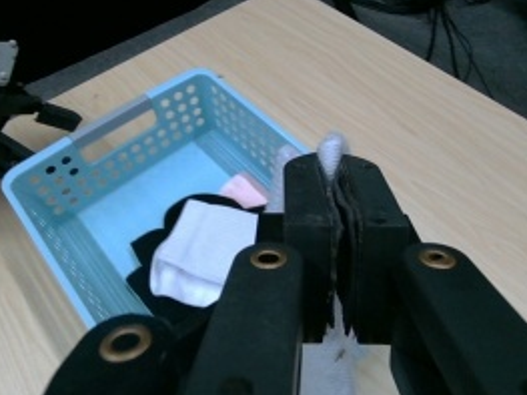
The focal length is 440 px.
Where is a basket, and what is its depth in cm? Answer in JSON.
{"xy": [89, 199], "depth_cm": 42.4}
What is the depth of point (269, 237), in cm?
8.8
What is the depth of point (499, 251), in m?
0.403
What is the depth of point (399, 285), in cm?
7.2
